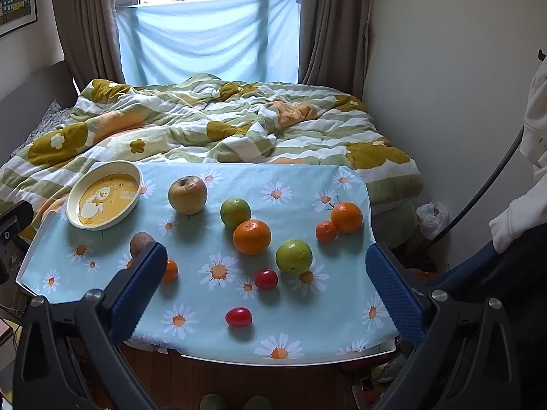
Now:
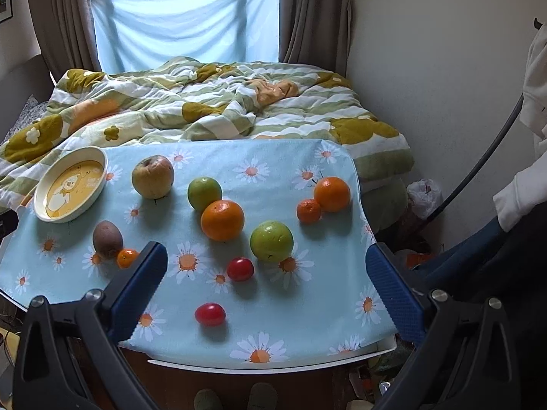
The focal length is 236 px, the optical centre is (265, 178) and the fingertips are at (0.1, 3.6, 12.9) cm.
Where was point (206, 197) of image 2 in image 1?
[238, 216]
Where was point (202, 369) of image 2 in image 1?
[229, 362]
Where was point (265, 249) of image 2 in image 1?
[289, 262]
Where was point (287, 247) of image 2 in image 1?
[307, 262]
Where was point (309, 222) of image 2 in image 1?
[326, 241]
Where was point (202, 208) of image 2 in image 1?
[234, 225]
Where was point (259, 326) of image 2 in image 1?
[280, 327]
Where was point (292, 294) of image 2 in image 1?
[309, 302]
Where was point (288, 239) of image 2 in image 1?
[309, 255]
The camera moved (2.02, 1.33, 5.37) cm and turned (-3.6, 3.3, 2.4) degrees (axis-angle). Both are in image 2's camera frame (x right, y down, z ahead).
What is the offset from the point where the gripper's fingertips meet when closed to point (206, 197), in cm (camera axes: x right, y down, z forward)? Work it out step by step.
Same point in image 1: (238, 216)
Lens distortion: small
Corrected for the turn = (238, 216) rotated by (3.6, -3.3, -2.4) degrees = (226, 203)
Parallax in x = 226 - 206 = 20 px
Pixels from centre = 226 - 265 = -39 px
Depth = (focal length * move right - pixels from centre * move ahead) / parallax = (236 * 2.02 - (-39) * 5.37) / 20 = (476.72 - (-209.43)) / 20 = 686.15 / 20 = 34.3 cm
Right of the camera = (x - centre x) * depth / focal length = (206 - 265) * 34.3 / 236 = -8.6 cm
Down from the camera = (y - centre y) * depth / focal length = (197 - 178) * 34.3 / 236 = 2.8 cm
From the fingertips = (right, down, depth) - fingertips = (-8.6, 2.8, 34.3) - (0.1, 3.6, 12.9) = (-8.7, -0.8, 21.4) cm
Between the fingers? no
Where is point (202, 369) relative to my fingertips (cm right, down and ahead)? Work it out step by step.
Same point in image 1: (229, 362)
Lens distortion: too large to triangulate
Depth ~ 19.3 cm
Right of the camera ~ -7.1 cm
Down from the camera ~ 21.5 cm
From the fingertips = (right, down, depth) - fingertips = (-7.1, 21.5, 19.3) - (0.1, 3.6, 12.9) = (-7.2, 17.9, 6.4) cm
Between the fingers? no
